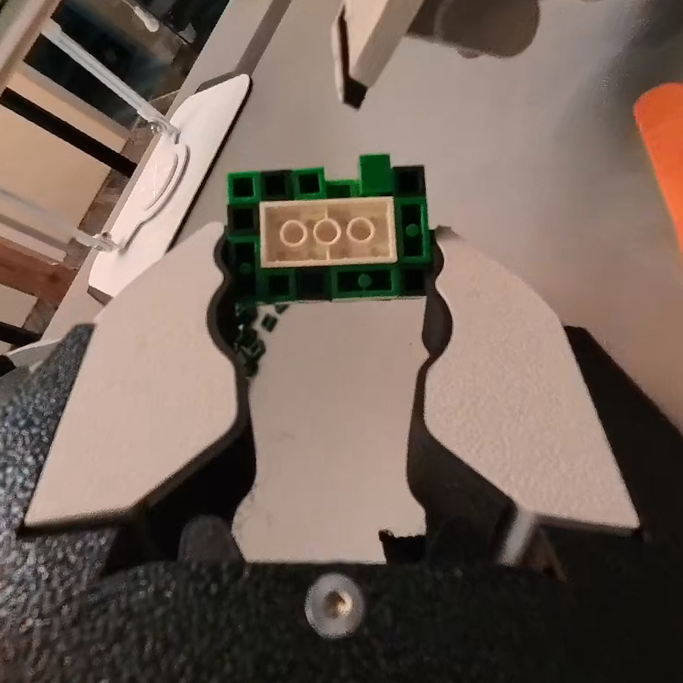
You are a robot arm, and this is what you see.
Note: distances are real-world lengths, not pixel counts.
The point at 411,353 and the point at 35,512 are 141 millimeters apart.
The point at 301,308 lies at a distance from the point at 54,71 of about 3899 millimeters.
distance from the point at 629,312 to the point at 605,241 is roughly 25 millimeters
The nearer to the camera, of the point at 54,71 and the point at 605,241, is the point at 605,241.
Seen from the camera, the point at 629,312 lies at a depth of 141 millimeters.
